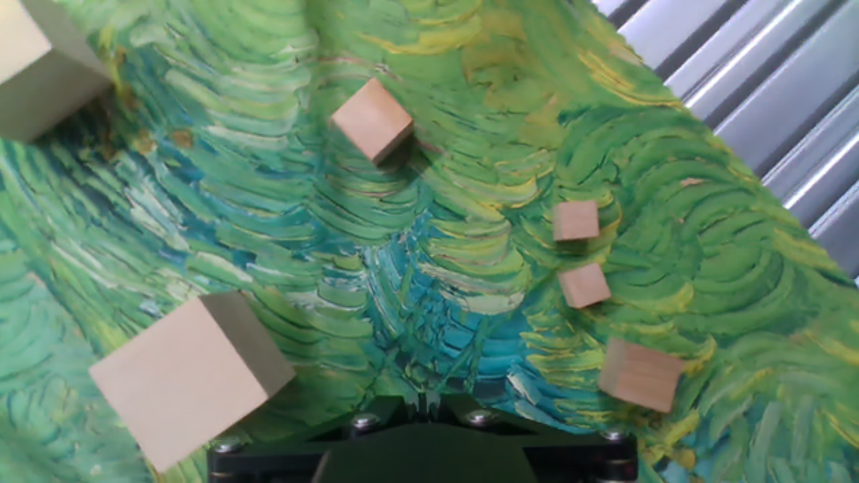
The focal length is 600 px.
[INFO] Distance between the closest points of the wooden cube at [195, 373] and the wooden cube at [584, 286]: 5.9 inches
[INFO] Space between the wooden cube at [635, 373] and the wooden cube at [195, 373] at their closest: 6.4 inches
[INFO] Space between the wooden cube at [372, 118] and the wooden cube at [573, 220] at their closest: 3.4 inches
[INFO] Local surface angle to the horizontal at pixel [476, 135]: 0 degrees
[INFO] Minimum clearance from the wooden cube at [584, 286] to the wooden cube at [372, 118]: 4.3 inches
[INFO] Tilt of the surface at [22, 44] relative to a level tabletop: 3 degrees
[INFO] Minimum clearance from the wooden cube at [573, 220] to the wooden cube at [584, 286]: 0.5 inches
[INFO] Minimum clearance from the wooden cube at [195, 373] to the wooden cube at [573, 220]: 6.1 inches
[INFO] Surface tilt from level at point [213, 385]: 1 degree
